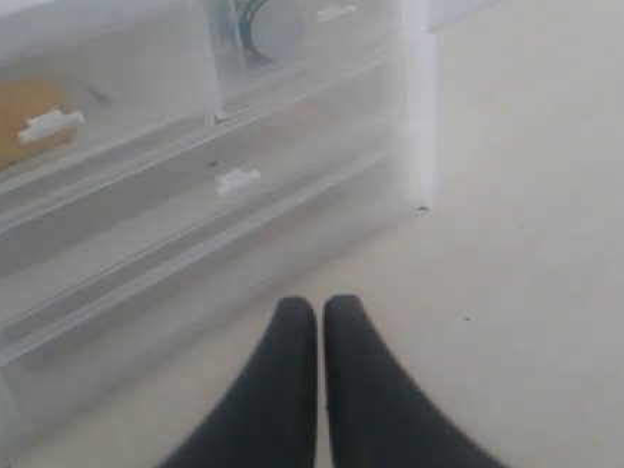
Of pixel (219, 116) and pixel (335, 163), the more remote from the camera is pixel (335, 163).
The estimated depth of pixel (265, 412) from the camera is 3.3 inches.
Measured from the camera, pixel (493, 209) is 20.8 inches away.
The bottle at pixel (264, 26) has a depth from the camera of 15.0 inches.
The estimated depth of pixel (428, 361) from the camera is 16.6 inches.
